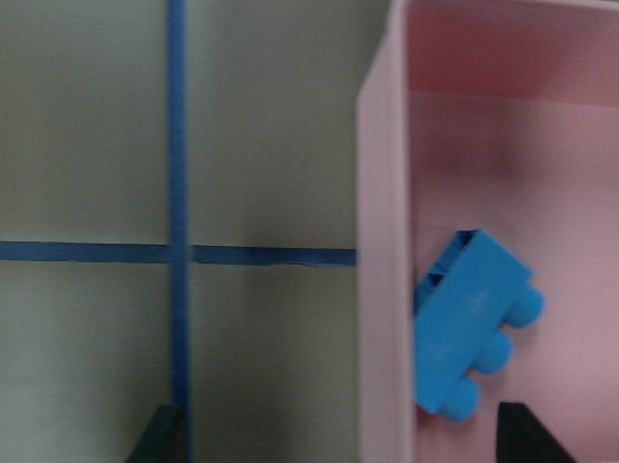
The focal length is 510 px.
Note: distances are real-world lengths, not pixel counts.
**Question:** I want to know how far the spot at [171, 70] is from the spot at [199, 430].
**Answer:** approx. 0.198 m

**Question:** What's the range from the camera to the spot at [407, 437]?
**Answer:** approx. 0.193 m

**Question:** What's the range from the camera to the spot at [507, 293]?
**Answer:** approx. 0.260 m

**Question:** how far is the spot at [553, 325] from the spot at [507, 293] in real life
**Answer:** approx. 0.073 m

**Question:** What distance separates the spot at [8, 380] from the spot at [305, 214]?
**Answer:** approx. 0.180 m

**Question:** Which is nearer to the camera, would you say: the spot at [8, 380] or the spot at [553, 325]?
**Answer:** the spot at [8, 380]

